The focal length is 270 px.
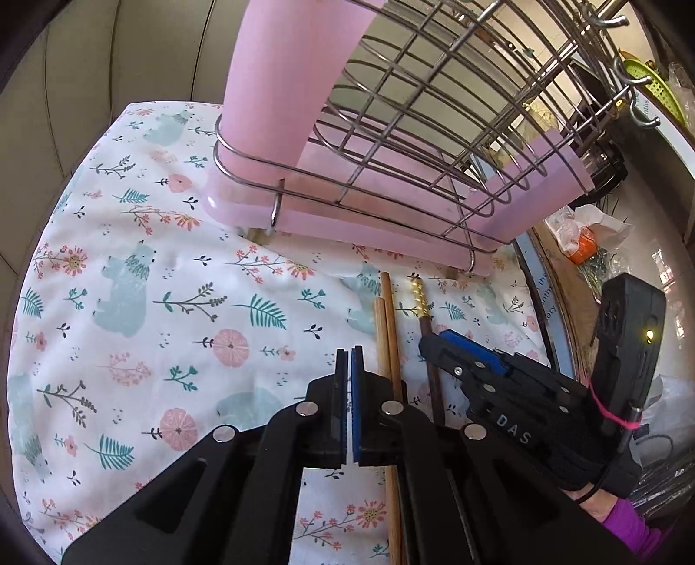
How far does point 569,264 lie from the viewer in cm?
41.3

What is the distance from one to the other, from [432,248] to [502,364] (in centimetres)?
10.4

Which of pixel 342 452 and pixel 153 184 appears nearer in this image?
pixel 342 452

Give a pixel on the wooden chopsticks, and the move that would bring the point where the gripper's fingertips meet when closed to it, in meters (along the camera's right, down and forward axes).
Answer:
[387,322], offset (0.027, -0.010, 0.053)

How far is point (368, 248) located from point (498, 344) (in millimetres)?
166

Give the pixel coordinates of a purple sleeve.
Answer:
(630,526)

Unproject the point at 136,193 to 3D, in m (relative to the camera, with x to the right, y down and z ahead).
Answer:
(-0.154, -0.068, 0.140)

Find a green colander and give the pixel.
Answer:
[647,83]

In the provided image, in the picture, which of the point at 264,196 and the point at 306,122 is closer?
the point at 306,122

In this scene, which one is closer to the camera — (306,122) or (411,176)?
(306,122)

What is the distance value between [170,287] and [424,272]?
19.9 cm

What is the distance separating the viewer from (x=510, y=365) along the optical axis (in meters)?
0.16

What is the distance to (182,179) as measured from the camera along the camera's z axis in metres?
0.16

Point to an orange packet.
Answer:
(582, 248)

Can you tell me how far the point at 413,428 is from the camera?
69 mm

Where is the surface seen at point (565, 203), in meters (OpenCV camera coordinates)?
(0.179, -0.069, 0.158)

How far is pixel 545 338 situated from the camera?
0.35m

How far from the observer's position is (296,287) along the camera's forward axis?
0.17 meters

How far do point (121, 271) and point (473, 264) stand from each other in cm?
27.0

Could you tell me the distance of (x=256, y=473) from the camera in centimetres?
5.1

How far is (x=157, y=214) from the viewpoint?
0.14 meters

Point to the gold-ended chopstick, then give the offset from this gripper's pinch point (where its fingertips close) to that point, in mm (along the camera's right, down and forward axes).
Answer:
(424,300), offset (62, -24, 83)

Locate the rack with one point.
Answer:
(435, 109)
